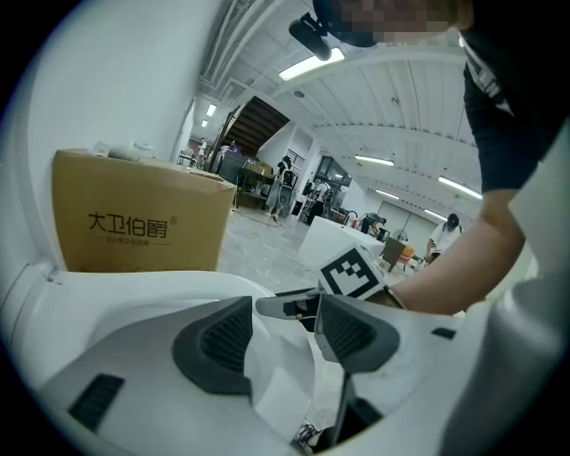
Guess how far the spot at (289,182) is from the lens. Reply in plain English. The depth is 2.85 metres.
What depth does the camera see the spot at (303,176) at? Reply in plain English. It's roughly 3.94 metres from the lens.
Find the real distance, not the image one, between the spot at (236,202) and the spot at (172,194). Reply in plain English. ~2.66 metres
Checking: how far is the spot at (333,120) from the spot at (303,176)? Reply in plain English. Roughly 1.78 metres in a straight line.
